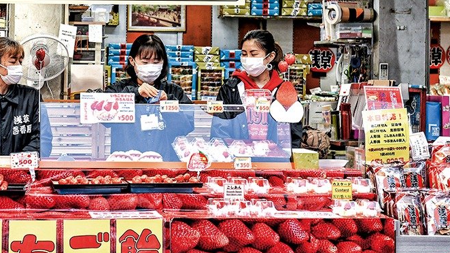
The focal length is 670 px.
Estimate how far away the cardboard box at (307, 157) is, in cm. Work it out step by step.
Edges: (291, 159), (319, 159)
Real span ≈ 16.4 cm
Apparent span = 319 - 291 = 28 px
Depth = focal length * real span / apparent span = 670 * 16.4 / 28 = 392.4 cm
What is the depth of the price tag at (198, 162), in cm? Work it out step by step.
Edges: (186, 163), (210, 163)
Real span ≈ 13.8 cm
Apparent span = 210 - 186 = 24 px
Depth = focal length * real span / apparent span = 670 * 13.8 / 24 = 385.2 cm
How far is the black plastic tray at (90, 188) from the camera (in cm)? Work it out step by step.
Edges: (53, 190), (128, 189)
Real span ≈ 36.7 cm
Apparent span = sqrt((128 - 53)^2 + (190 - 189)^2) = 75 px
Depth = focal length * real span / apparent span = 670 * 36.7 / 75 = 327.9 cm
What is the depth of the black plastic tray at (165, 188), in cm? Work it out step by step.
Edges: (129, 187), (201, 187)
Real span ≈ 35.8 cm
Apparent span = 201 - 129 = 72 px
Depth = focal length * real span / apparent span = 670 * 35.8 / 72 = 333.1 cm
